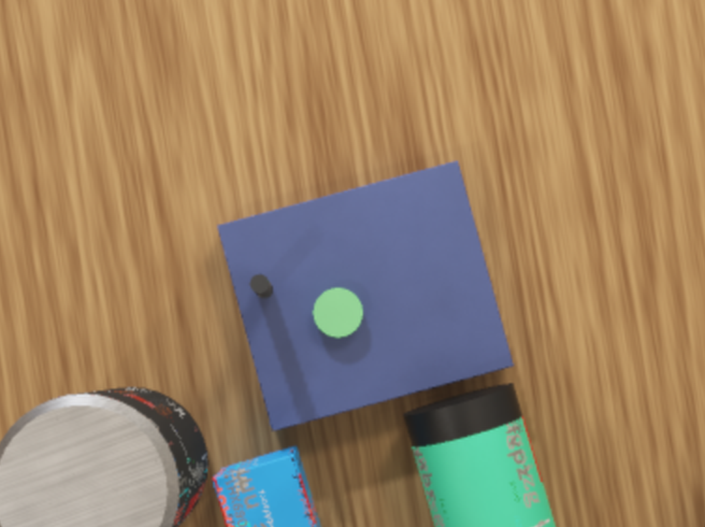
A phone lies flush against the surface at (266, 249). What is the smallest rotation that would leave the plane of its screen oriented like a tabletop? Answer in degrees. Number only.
0

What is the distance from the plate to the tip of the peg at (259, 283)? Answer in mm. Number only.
38

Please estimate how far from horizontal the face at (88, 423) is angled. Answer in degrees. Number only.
0

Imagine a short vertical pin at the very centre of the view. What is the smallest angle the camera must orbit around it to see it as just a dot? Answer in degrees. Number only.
6

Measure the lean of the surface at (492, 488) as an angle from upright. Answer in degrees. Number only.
88

